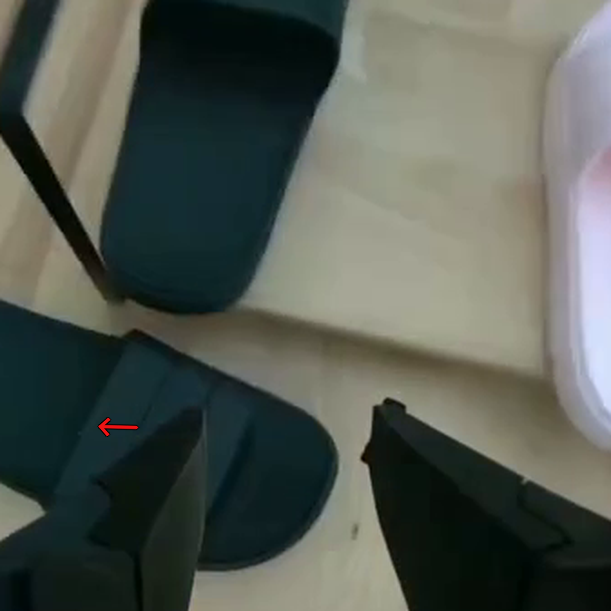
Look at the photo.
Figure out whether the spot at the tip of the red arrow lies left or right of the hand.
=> Left.
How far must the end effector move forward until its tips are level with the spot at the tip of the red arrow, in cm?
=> About 14.6 cm.
